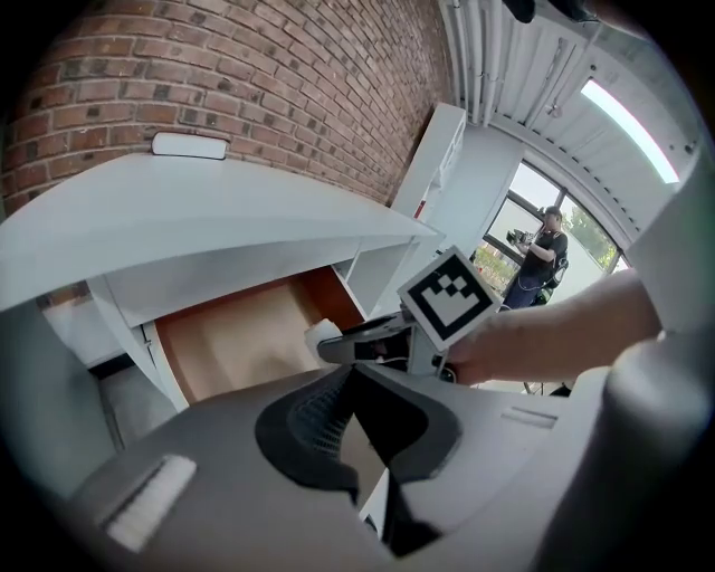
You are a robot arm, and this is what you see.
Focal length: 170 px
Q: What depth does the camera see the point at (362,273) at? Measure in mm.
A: Around 896 millimeters.
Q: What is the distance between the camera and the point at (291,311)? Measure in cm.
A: About 32.6 centimeters from the camera.
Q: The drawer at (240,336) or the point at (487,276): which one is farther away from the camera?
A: The point at (487,276) is further away.
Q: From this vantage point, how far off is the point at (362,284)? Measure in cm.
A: It's 91.9 centimeters away.
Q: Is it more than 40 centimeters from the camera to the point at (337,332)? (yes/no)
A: no
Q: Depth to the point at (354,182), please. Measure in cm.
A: Around 101.3 centimeters.
